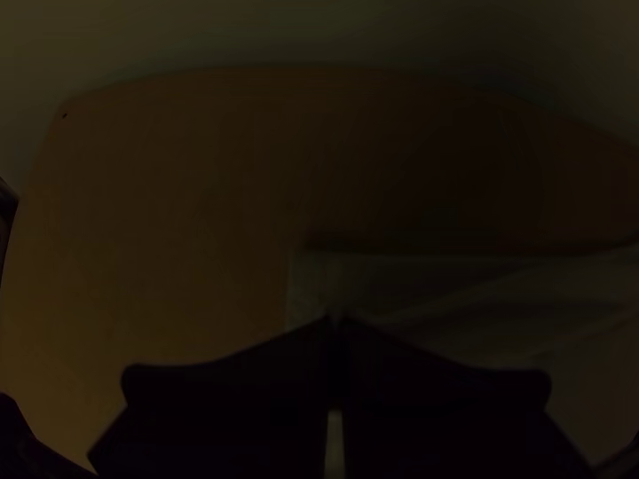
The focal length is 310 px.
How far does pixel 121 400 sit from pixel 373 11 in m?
0.35

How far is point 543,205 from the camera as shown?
199 millimetres

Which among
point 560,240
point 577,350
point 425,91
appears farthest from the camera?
point 425,91

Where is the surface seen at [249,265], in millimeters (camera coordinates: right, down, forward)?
(-41, 15, 179)

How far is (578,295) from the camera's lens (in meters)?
0.15

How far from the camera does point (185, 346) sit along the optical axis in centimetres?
16.2

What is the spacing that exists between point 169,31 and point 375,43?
19.5 centimetres

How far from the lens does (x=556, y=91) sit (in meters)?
0.26

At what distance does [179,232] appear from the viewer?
18.5 cm

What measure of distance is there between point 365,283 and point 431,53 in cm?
23.9

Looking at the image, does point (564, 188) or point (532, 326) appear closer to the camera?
point (532, 326)

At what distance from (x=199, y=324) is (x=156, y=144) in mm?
143

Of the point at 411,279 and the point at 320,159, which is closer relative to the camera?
the point at 411,279

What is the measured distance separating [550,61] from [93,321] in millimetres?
478

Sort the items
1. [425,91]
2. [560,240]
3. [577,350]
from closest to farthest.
[577,350] → [560,240] → [425,91]

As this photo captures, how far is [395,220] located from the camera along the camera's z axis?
191mm

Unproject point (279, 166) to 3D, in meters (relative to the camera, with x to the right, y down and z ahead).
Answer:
(-0.027, -0.049, 0.202)

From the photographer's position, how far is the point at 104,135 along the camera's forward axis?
0.700 feet

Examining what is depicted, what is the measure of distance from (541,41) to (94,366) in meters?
0.47

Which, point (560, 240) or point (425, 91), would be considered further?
point (425, 91)

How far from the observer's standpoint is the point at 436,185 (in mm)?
200

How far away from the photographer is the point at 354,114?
0.22m

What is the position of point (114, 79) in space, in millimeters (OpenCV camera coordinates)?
(-226, -175, 246)
